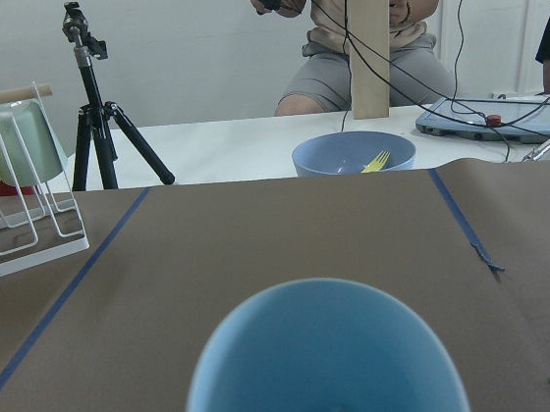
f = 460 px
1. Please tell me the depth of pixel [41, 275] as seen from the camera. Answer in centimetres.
Looks like 48.7cm.
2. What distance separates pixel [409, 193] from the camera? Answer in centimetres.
56.1cm or so.
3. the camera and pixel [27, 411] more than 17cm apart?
yes
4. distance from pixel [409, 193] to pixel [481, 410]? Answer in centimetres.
Around 31.1cm.
